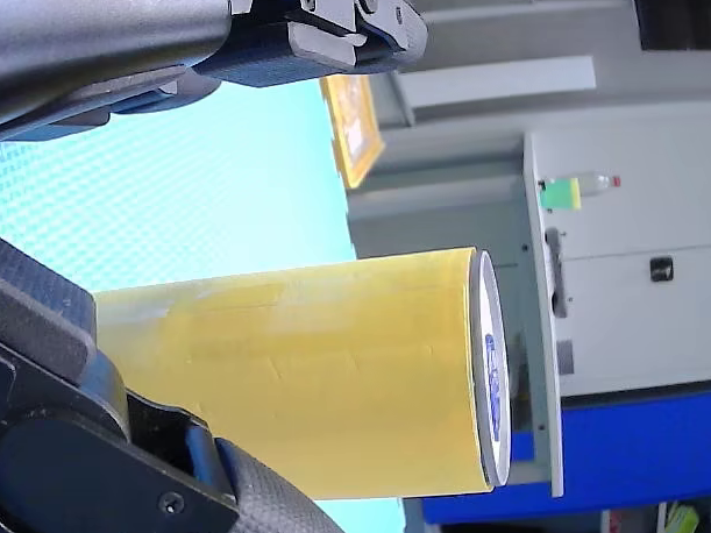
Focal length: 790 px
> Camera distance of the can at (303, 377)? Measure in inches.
roughly 6 inches
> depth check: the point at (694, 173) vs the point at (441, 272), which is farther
the point at (694, 173)
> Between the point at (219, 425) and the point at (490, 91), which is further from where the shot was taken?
the point at (490, 91)
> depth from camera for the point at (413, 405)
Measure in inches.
roughly 6 inches
